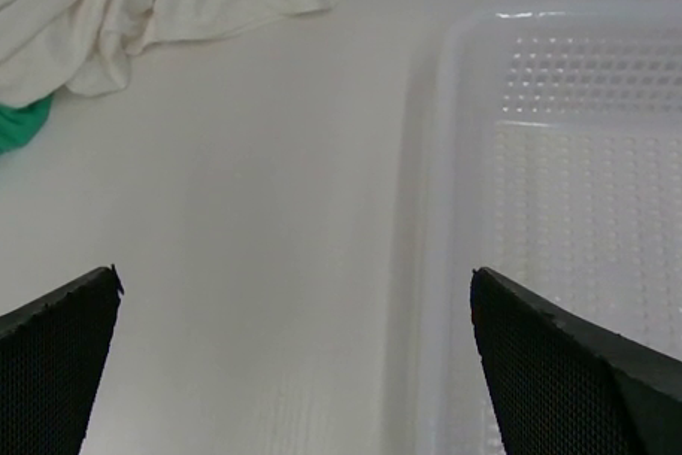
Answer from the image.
Is the white basket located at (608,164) to the gripper's left or to its right? Reply in plain English. Answer: Going by the photo, right.
In the direction the gripper is pointing, how far off is the white basket? Reply in plain English. Answer: 22.6cm in the pointing direction.
